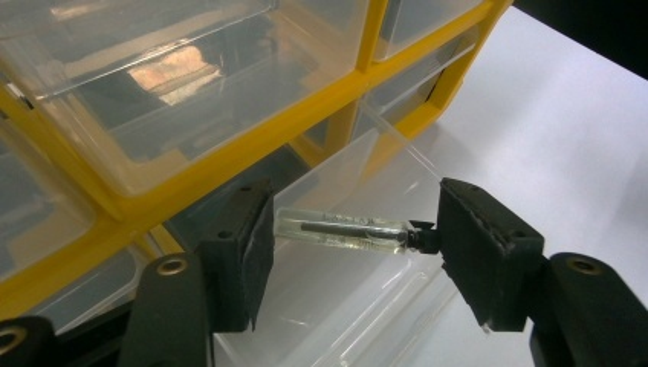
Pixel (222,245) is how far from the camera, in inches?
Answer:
2.7
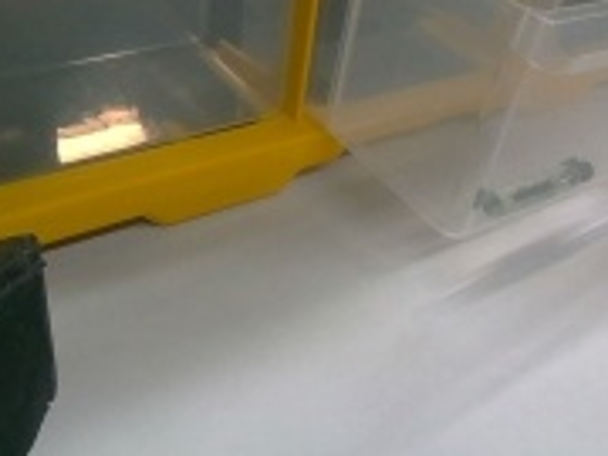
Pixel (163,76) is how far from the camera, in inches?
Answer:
9.6
